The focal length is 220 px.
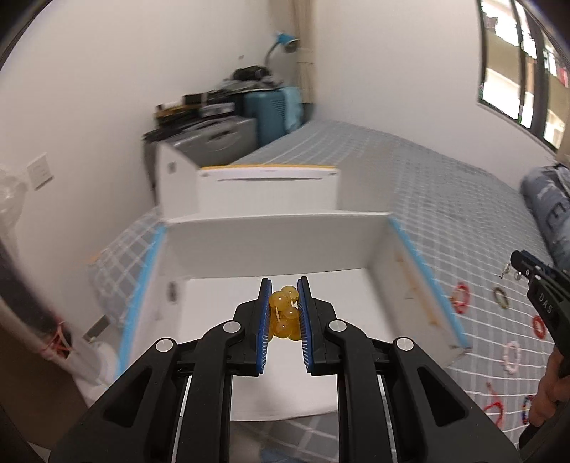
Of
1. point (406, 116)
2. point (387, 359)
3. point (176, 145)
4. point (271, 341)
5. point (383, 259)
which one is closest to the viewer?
point (387, 359)

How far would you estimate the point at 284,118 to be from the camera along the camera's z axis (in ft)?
3.322

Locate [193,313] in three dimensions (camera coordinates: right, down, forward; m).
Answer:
(-0.136, 0.120, 0.296)

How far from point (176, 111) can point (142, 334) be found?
0.815 metres

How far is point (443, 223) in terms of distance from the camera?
529 millimetres

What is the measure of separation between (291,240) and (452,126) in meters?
1.192

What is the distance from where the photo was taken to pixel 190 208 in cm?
40.5

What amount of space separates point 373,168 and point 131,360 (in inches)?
17.38

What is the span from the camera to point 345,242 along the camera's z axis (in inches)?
13.02

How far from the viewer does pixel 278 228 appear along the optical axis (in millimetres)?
298

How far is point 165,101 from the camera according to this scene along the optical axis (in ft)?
2.257

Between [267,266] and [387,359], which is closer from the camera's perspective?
[387,359]

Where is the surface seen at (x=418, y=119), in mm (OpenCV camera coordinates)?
(735, -629, 914)

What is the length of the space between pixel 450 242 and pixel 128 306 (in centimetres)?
73.7

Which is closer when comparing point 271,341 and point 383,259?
point 271,341

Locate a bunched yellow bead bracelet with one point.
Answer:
(284, 313)

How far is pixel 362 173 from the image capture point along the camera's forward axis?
1.325ft

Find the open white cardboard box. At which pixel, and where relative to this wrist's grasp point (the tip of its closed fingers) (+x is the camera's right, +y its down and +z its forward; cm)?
(278, 246), offset (-0.8, -1.7, 18.8)

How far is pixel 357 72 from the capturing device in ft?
3.041
